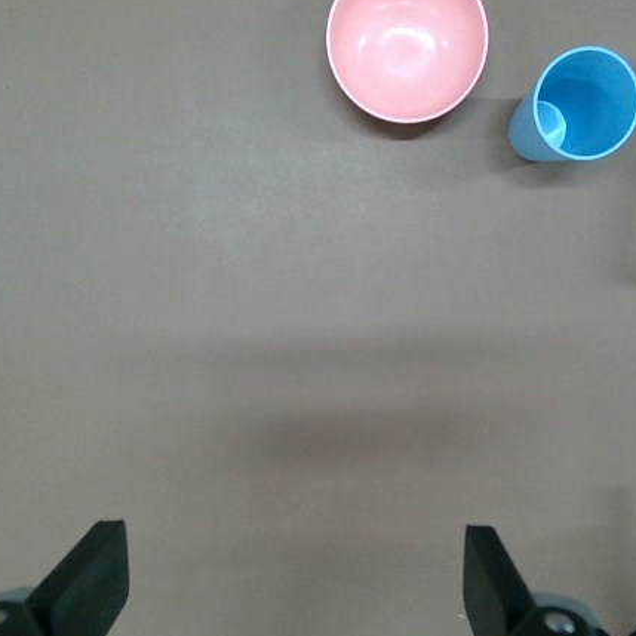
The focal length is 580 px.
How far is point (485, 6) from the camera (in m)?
0.52
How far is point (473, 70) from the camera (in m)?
0.48
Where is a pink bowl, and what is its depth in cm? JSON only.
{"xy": [405, 36], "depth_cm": 51.2}
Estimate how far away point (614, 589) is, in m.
0.61
